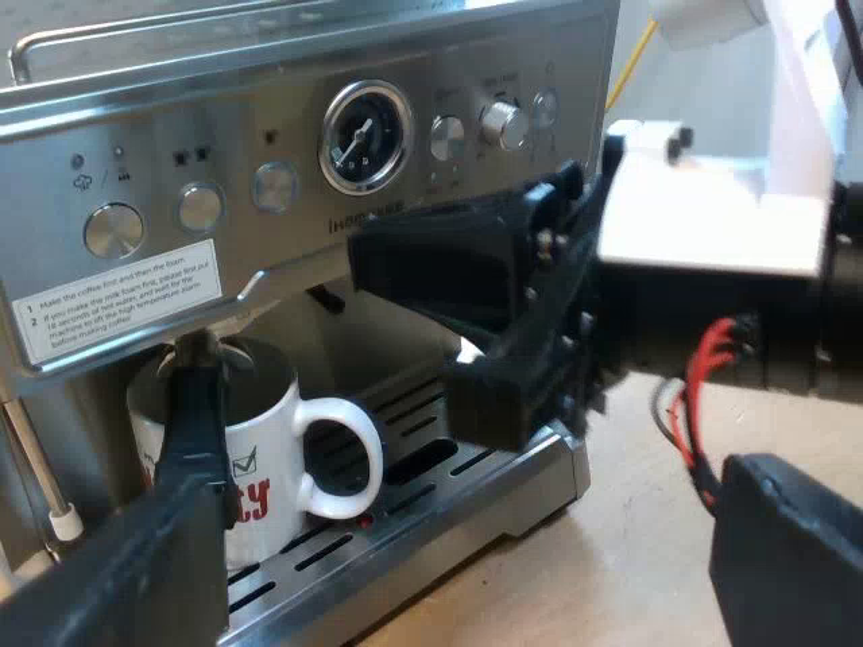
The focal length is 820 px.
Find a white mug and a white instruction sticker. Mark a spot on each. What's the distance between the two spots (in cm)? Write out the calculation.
White mug: pixel (267, 418), depth ≈ 38.5 cm
White instruction sticker: pixel (68, 317), depth ≈ 27.0 cm
Offset across the image ≈ 6.0 cm
Depth offset = 38.5 − 27.0 = 11.5 cm
Total distance = √(offset across the image² + depth offset²) = √(6.0² + 11.5²) = 13.0 cm
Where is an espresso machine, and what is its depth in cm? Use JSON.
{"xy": [186, 189], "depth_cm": 27.8}
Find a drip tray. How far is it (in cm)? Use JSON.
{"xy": [451, 495], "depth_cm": 47.3}
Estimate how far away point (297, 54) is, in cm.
28.6
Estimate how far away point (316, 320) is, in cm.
48.7
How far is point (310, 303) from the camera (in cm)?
47.8
